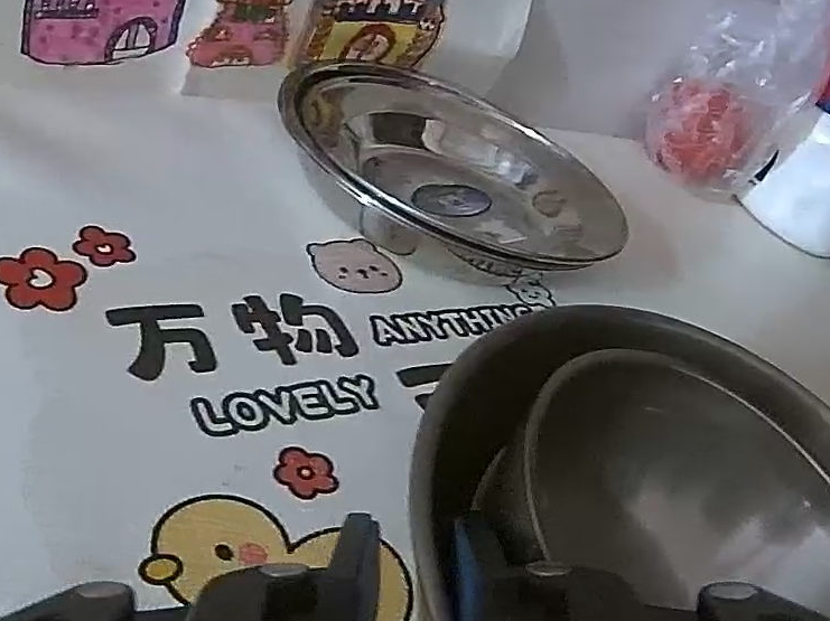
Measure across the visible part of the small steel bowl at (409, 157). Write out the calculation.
Physical size ≈ 16.4 cm
Opposite edges: (281, 118), (625, 241)
Size in pixels = √((625 − 281)² + (241 − 118)²) = 365 px
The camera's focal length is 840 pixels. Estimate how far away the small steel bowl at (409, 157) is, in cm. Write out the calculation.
Depth = focal length × physical size / size in pixels = 840 × 16.4 / 365 = 37.7 cm
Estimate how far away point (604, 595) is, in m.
0.097
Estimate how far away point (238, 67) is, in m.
0.394
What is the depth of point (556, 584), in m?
0.103
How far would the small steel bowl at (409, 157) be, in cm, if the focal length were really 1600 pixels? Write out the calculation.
Depth = focal length × physical size / size in pixels = 1600 × 16.4 / 365 = 71.9 cm
